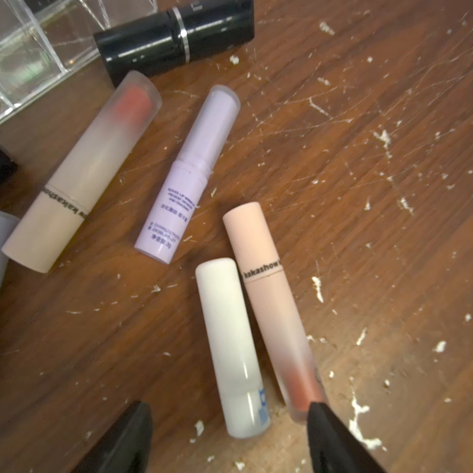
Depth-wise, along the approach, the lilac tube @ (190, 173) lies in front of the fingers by 5.9cm.
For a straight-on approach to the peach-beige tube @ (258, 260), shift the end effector 1.4cm right and 3.3cm up.
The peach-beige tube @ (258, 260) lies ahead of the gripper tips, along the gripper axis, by 4.2cm.
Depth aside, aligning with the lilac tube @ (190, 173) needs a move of 1.6cm left and 6.6cm up.
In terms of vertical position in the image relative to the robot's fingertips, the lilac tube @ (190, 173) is further up.
